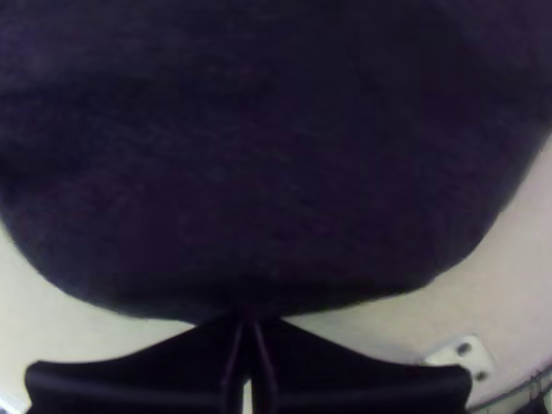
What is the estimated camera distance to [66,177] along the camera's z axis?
8.6 centimetres

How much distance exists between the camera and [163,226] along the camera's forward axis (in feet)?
0.31

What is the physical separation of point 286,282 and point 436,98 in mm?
72

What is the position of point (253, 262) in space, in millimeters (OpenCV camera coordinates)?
(-7, 17, 99)

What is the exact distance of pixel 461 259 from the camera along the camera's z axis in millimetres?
102

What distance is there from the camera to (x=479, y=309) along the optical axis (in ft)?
0.38

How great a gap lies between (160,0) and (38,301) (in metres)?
0.14

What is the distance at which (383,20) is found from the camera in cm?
7.1

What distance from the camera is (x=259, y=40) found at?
0.243 ft

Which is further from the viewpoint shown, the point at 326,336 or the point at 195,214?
the point at 326,336

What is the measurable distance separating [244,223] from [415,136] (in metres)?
0.06

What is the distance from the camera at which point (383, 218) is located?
9.3cm

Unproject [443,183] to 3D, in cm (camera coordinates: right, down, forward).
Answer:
(5.0, -0.8, 8.8)

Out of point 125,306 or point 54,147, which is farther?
point 125,306

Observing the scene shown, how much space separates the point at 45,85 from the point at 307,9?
0.253 ft

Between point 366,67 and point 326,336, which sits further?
point 326,336

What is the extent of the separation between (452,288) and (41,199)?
0.15 m

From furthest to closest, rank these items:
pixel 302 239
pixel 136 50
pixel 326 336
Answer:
pixel 326 336 → pixel 302 239 → pixel 136 50

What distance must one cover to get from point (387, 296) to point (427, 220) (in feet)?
0.11

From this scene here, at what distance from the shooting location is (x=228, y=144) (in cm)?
8.5

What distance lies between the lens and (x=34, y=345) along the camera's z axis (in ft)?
0.44

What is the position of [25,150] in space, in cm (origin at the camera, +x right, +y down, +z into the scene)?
(-8.0, -2.0, 8.1)

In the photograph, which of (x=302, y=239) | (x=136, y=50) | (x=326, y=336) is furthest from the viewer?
(x=326, y=336)
